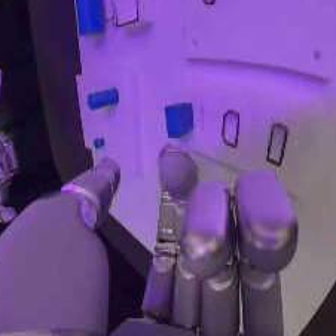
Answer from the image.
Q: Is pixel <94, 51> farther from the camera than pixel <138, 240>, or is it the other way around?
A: Pixel <138, 240>.
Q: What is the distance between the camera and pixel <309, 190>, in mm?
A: Approx. 123 millimetres.
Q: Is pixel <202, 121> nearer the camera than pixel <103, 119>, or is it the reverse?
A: Pixel <202, 121>.
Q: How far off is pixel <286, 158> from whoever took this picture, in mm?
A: Approx. 129 millimetres.
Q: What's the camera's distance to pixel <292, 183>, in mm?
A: Approx. 130 millimetres.
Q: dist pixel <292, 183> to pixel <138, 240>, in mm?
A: Approx. 229 millimetres.
